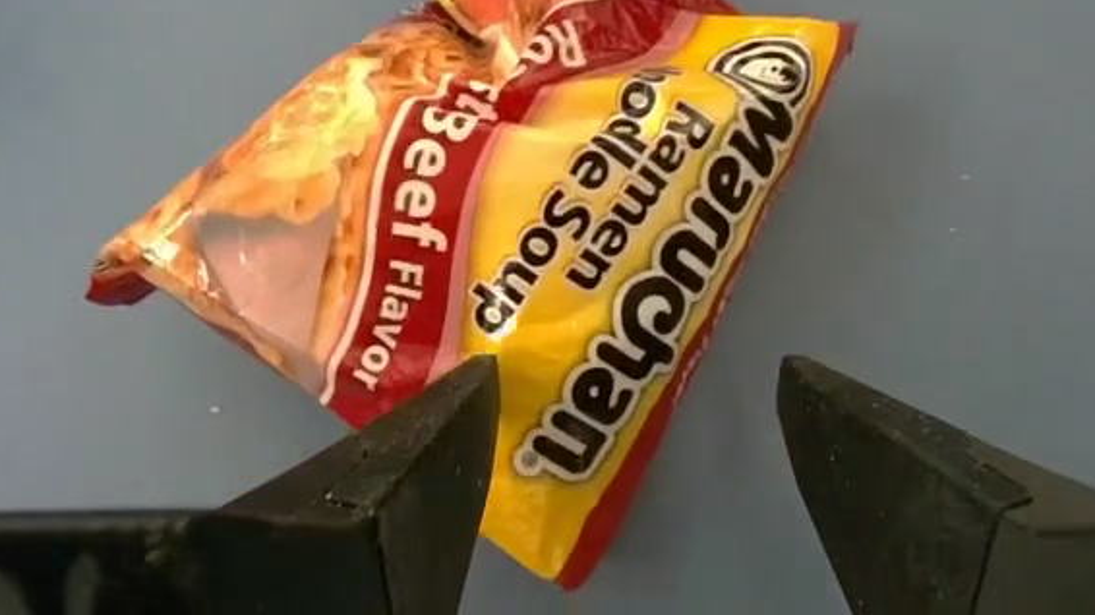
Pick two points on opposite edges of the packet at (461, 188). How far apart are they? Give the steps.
Physical size ≈ 8.8 cm
Opposite edges: (281, 101), (718, 312)
Size in pixels = √((718 − 281)² + (312 − 101)²) = 485 px
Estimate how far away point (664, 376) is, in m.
0.111
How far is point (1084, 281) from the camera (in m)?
0.143
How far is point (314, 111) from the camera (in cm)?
10.9
